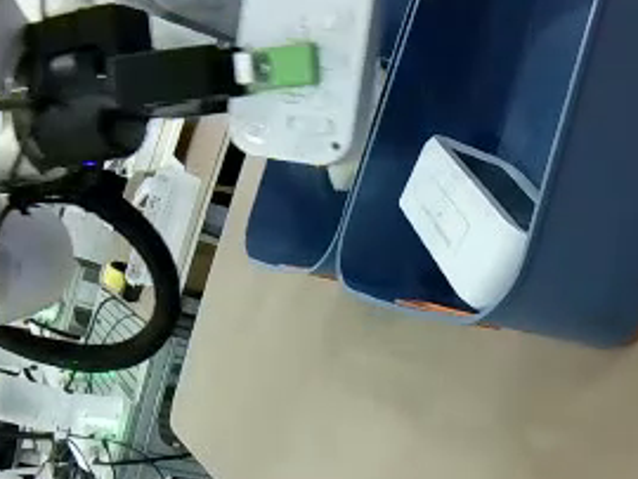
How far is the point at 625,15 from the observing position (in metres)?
0.377

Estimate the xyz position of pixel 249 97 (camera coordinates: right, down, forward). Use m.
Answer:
(-0.038, -0.076, 0.455)

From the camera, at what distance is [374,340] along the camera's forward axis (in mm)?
671

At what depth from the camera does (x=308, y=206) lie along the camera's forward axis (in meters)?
0.743

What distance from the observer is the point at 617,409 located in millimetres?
412

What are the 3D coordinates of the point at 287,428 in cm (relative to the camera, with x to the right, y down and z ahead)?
(-3.1, 17.2, 77.2)

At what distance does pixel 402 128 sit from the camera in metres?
0.554

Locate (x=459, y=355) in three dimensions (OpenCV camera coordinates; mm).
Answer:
(93, 76, 559)

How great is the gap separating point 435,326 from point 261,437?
0.301 meters

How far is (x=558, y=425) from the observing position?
1.474ft

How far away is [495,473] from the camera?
1.598 ft

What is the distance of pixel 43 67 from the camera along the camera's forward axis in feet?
1.572

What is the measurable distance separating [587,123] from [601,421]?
0.157 metres

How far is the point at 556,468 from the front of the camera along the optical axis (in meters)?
0.441
